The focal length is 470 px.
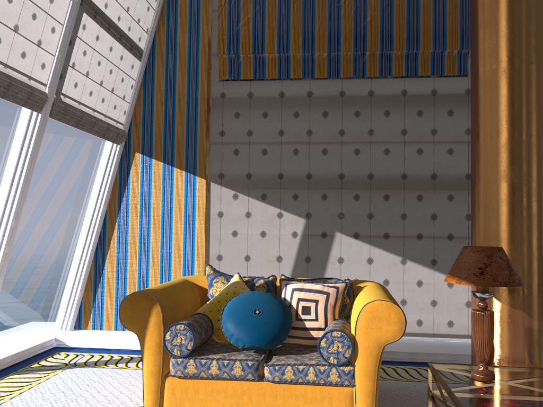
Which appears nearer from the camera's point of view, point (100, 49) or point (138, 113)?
point (100, 49)

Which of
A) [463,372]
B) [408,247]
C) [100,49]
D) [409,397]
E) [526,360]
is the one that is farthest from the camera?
[463,372]

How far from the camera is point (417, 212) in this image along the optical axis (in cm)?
497

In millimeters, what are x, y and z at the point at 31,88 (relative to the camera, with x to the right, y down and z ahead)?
(-1904, -912, 3580)

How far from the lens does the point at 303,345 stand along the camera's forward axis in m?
3.25

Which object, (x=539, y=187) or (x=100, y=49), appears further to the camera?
(x=100, y=49)

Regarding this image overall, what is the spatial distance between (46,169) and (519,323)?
92.0 ft

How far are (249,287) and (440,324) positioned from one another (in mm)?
2427

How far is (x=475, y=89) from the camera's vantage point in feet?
11.1

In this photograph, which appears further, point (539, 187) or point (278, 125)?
point (278, 125)

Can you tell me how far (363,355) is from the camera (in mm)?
2843

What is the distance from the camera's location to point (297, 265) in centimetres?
507

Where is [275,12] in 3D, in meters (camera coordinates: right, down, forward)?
(-0.07, -2.11, 5.07)

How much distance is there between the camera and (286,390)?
2.92 metres

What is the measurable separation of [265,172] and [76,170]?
2585cm

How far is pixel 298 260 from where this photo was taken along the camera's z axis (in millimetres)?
5074

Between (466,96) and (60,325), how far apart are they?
504 cm

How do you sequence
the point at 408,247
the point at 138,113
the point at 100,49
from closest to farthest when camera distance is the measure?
1. the point at 100,49
2. the point at 408,247
3. the point at 138,113

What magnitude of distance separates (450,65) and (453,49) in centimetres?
17

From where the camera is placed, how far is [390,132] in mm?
5038

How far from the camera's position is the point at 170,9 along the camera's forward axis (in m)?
5.32

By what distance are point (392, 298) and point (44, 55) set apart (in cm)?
320

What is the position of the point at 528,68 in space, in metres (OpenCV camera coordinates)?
(1.67, -0.95, 3.17)
